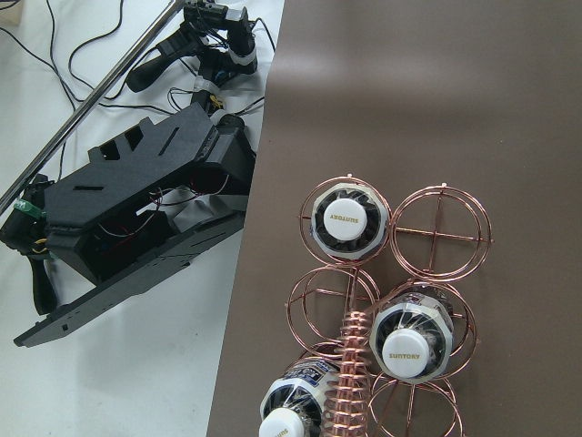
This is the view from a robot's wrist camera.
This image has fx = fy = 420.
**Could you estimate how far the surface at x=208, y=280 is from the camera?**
26.3 inches, roughly.

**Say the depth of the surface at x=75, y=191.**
21.6 inches or so.

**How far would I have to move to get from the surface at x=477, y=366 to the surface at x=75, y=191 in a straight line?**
Roughly 21.0 inches.

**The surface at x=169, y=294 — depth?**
Roughly 27.0 inches.

